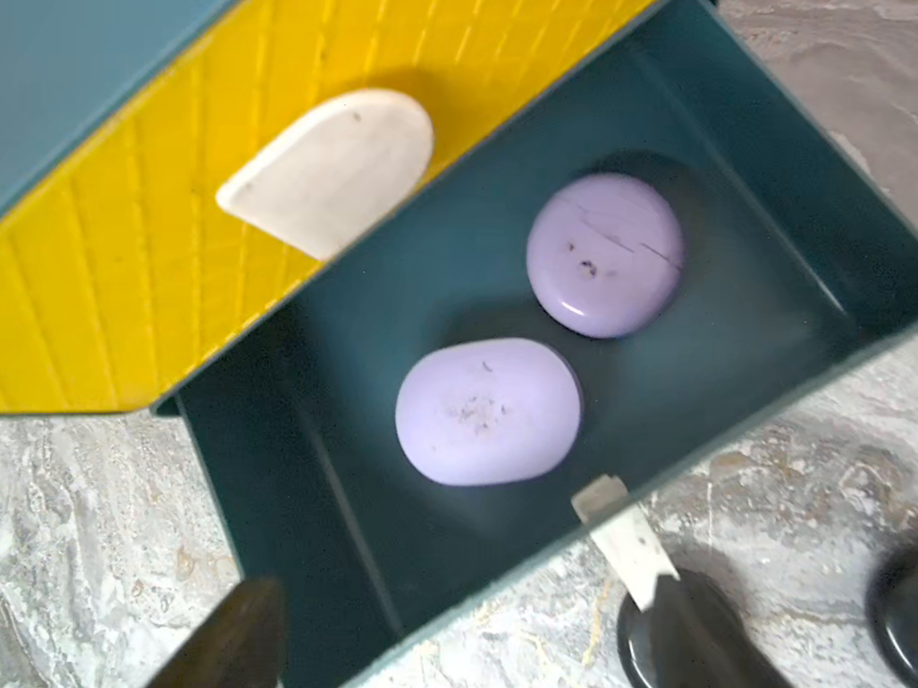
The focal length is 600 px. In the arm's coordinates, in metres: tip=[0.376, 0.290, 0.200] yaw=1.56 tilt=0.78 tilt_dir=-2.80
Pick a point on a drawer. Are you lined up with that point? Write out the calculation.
Drawer: at (837, 258)
Spot straight below the gripper: (609, 500)
Offset right in the picture: about 0.077 m
Offset up in the picture: about 0.072 m
Picture right, in the arm's axes = (cos(yaw), sin(yaw)) = (cos(1.56), sin(1.56)) = (0.011, 1.000)
Picture up, in the arm's axes = (-sin(yaw), cos(yaw)) = (-1.000, 0.011)
Move = offset right * picture right + offset up * picture up = 0.077 * (0.011, 1.000) + 0.072 * (-1.000, 0.011) = (-0.071, 0.078) m
Target = tip + move = (0.376, 0.290) + (-0.071, 0.078) = (0.305, 0.368) m
Distance to move = sqrt((-0.071)^2 + 0.078^2) = 0.105 m
Lined up (within 0.02 m)? 0.105 >= 0.02, so no
